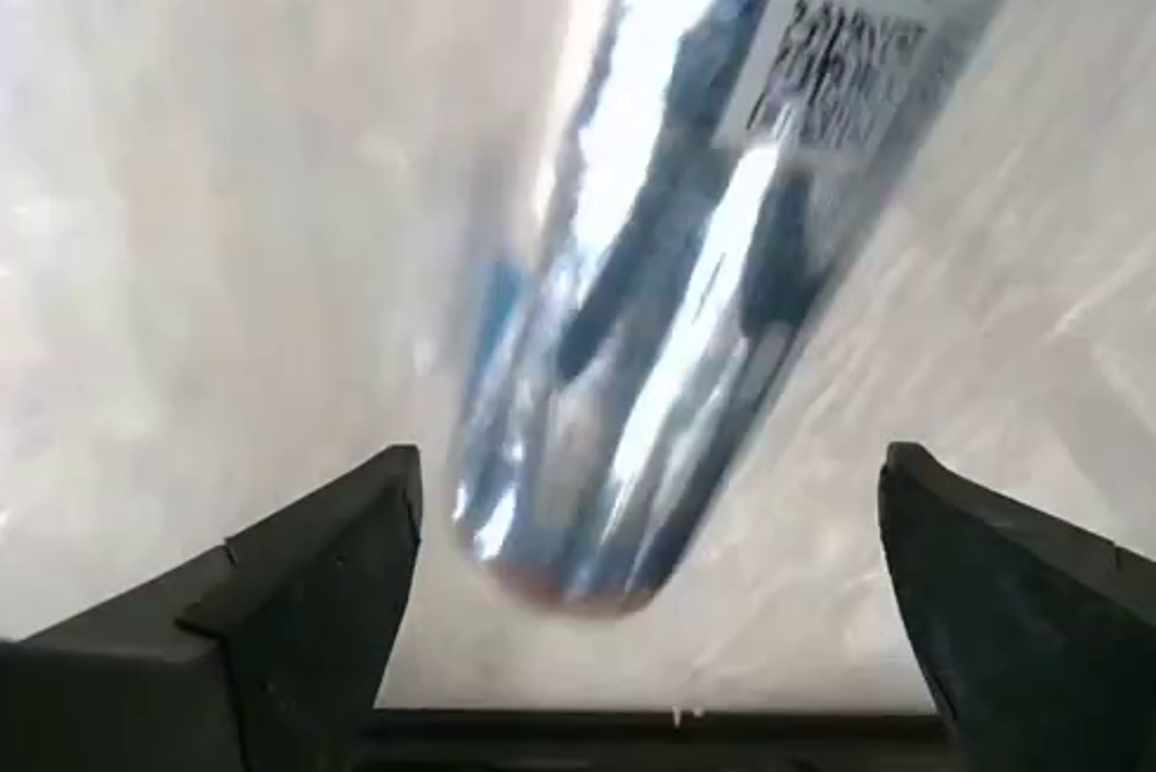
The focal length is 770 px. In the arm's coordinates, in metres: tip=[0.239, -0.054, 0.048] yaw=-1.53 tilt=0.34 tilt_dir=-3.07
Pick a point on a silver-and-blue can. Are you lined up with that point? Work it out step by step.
Silver-and-blue can: pixel (675, 277)
Where the gripper would land: (629, 255)
Gap right in the picture: about 0.010 m
Gap up in the picture: about -0.006 m
Picture right, in the arm's axes = (cos(yaw), sin(yaw)) = (cos(-1.53), sin(-1.53)) = (0.041, -0.999)
Picture up, in the arm's axes = (-sin(yaw), cos(yaw)) = (0.999, 0.041)
Move = gap right * picture right + gap up * picture up = 0.010 * (0.041, -0.999) + (-0.006) * (0.999, 0.041) = (-0.006, -0.010) m
Target = tip + move = (0.239, -0.054) + (-0.006, -0.010) = (0.233, -0.064) m
Distance to move = sqrt((-0.006)^2 + (-0.010)^2) = 0.012 m
Lined up (within 0.02 m)? 0.012 < 0.02, so yes
